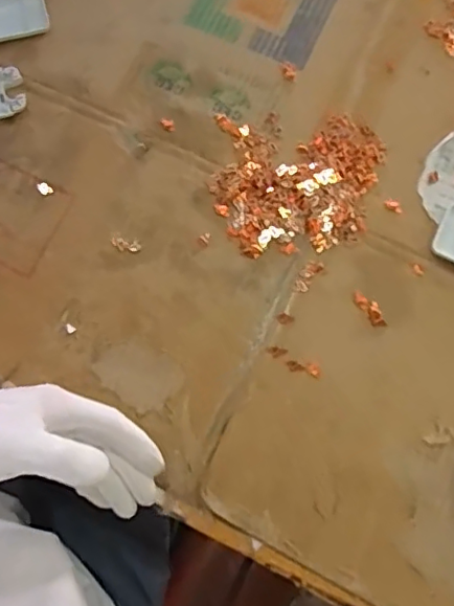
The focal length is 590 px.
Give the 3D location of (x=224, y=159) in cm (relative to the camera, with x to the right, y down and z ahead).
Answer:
(-0.3, -11.9, 47.6)

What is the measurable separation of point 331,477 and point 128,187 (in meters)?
0.258

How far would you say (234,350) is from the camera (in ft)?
1.507

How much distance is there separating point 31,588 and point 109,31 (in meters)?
0.419

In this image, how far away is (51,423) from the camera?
37.3 centimetres

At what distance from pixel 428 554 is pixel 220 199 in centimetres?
27.9

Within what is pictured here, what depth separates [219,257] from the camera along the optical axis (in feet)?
1.531

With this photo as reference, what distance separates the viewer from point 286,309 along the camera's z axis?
46.4 centimetres

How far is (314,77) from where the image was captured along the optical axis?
495 mm

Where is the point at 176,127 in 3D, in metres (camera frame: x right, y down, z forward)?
(-0.042, -0.149, 0.479)

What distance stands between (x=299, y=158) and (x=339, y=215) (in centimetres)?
5.5

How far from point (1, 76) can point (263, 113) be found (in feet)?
0.737

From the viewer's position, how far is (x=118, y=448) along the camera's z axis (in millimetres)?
393

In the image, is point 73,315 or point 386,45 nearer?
point 73,315

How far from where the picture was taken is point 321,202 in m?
0.476

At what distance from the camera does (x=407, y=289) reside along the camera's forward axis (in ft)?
1.562

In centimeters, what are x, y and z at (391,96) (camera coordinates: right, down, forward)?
(13.6, -17.5, 49.9)

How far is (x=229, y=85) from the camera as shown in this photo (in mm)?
485

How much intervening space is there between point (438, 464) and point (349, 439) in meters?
0.060
